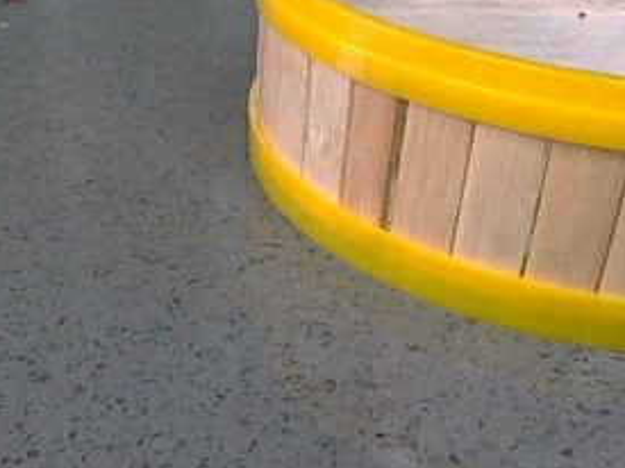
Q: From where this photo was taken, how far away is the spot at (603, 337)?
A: about 222 millimetres
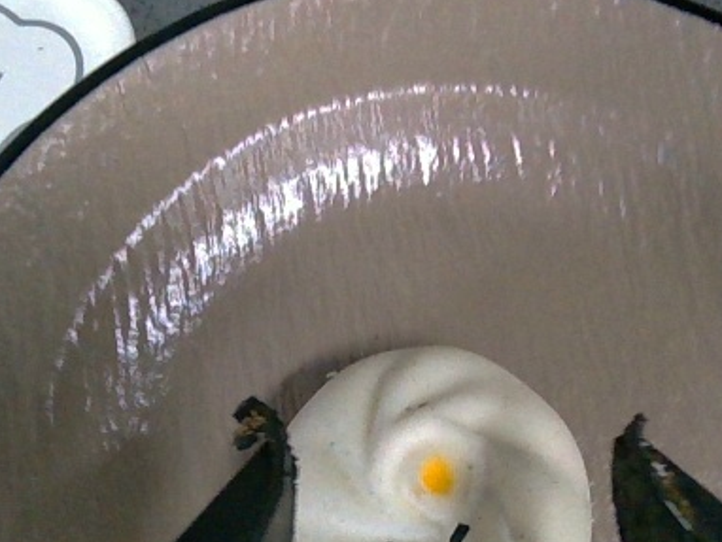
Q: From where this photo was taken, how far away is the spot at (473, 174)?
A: about 172 millimetres
